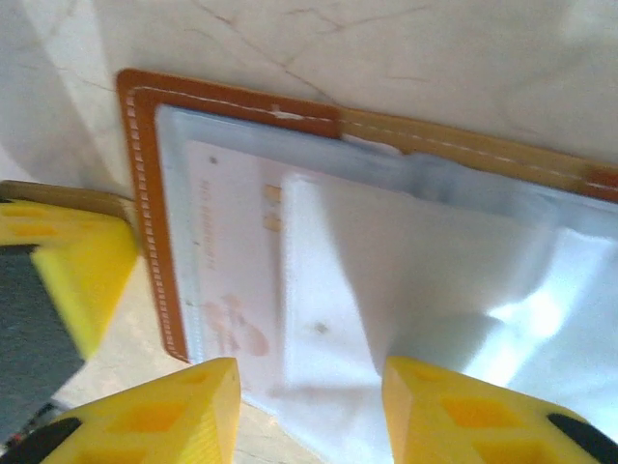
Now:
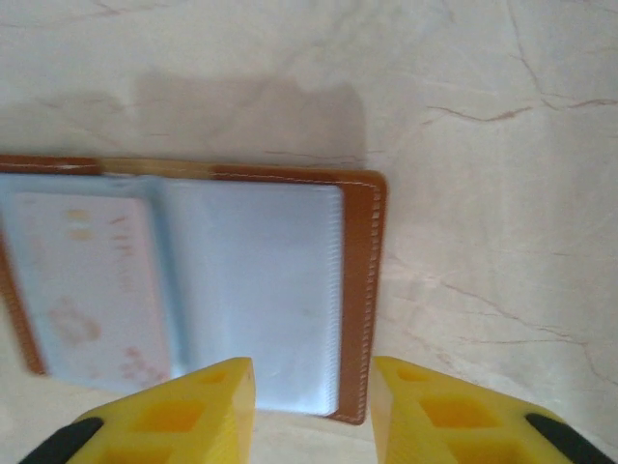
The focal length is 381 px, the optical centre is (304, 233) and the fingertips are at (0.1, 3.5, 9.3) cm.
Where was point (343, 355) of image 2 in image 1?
out of view
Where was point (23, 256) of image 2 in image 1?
[184, 232]
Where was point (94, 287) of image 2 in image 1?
[271, 296]
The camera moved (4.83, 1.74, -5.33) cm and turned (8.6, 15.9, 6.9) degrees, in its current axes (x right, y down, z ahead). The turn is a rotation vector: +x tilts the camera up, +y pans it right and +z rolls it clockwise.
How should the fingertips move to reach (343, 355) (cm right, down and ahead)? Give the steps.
In image 1: out of view, so can't triangulate
Estimated depth: about 14.2 cm
Right of the camera = (x - centre x) * depth / focal length = (343 - 304) * 14.2 / 381 = 1.5 cm
Down from the camera = (y - centre y) * depth / focal length = (355 - 233) * 14.2 / 381 = 4.5 cm
Offset = (right, down, depth) - fingertips = (1.5, 4.5, 14.2) - (0.1, 3.5, 9.3) = (1.4, 1.0, 4.9) cm
Between the fingers? no
